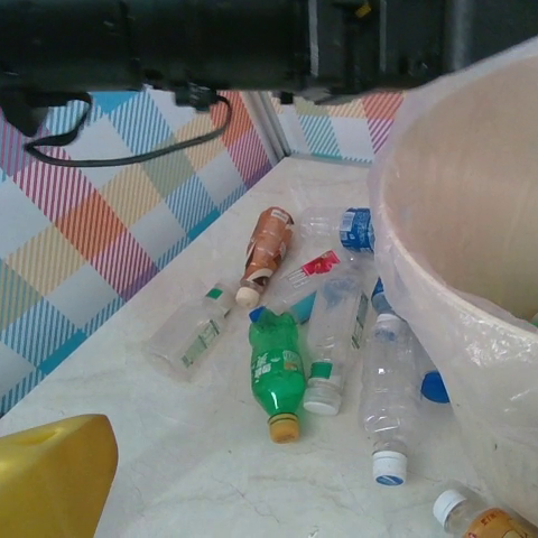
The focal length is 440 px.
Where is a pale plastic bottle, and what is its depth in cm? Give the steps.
Location: (391, 376)
Opposite edges: (361, 396), (418, 402)
Size in the image = sqrt((418 - 361)^2 + (402 - 396)^2) = 57 px
Real size ≈ 5.7 cm
Depth = focal length * real size / size in the image = 440 * 5.7 / 57 = 44.0 cm
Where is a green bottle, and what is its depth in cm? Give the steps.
Location: (277, 364)
Opposite edges: (251, 376), (303, 374)
Size in the image = sqrt((303 - 251)^2 + (376 - 374)^2) = 52 px
Real size ≈ 5.9 cm
Depth = focal length * real size / size in the image = 440 * 5.9 / 52 = 49.9 cm
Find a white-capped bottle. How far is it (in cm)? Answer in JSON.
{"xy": [346, 226], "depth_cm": 62.8}
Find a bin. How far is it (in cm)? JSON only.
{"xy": [530, 174], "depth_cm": 35.9}
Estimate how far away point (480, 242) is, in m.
0.382
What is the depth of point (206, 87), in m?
0.168
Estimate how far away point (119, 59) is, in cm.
15.0
